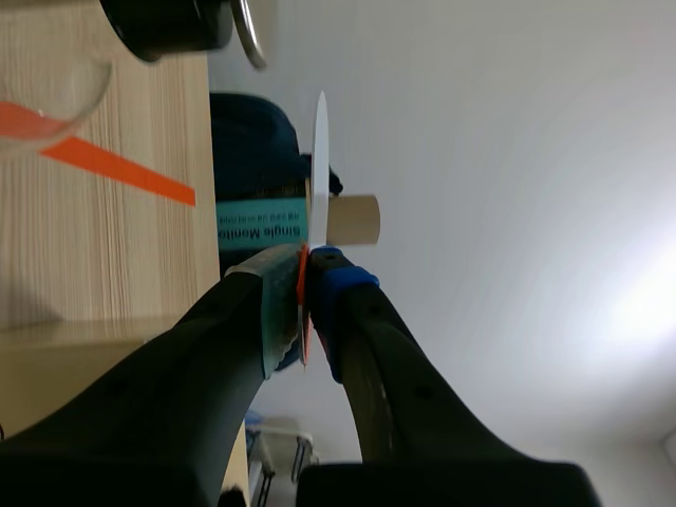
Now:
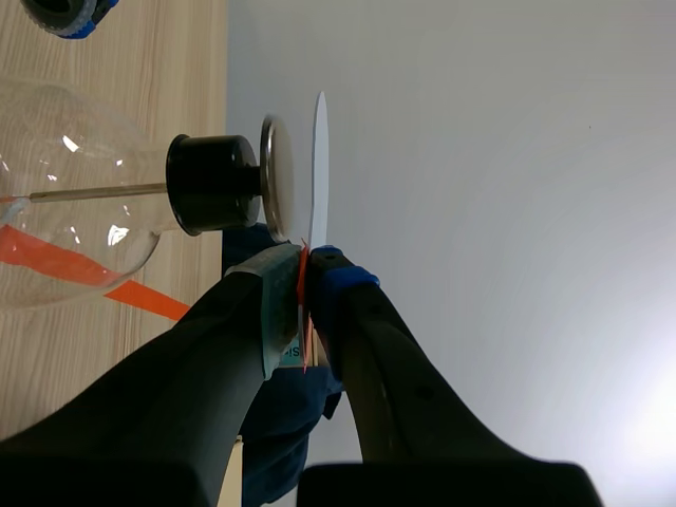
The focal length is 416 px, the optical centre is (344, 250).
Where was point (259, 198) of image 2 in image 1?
[229, 10]
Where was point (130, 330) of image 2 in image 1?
[112, 203]
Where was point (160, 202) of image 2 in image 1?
[96, 15]
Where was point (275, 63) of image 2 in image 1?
out of view
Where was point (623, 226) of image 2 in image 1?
[651, 103]
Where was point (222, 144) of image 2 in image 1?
out of view
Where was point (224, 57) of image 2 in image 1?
out of view
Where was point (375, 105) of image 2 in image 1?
out of view
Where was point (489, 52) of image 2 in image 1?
out of view
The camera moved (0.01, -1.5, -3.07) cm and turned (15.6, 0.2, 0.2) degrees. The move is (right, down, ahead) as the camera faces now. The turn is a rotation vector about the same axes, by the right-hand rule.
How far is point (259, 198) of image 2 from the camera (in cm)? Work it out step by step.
In image 1: (229, 10)
Lens distortion: small
Without the rotation = (229, 10) rotated by (-15.6, -0.2, -0.2) degrees = (239, 144)
Shift in y = 144 - 198 = -54 px
Pixels from centre = 144 - 250 = -106 px
Depth = (focal length * move down - pixels from centre * move ahead) / shift = (416 * (-1.5) - (-106) * (-3.07)) / (-54) = (-624 - 325.42) / (-54) = -949.42 / (-54) = 17.6 cm
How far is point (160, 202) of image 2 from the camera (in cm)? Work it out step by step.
In image 1: (96, 15)
Lens distortion: small
Without the rotation = (96, 15) rotated by (-15.6, -0.2, -0.2) degrees = (119, 148)
Shift in y = 148 - 202 = -54 px
Pixels from centre = 148 - 250 = -102 px
Depth = (focal length * move down - pixels from centre * move ahead) / shift = (416 * (-1.5) - (-102) * (-3.07)) / (-54) = (-624 - 313.14) / (-54) = -937.14 / (-54) = 17.4 cm
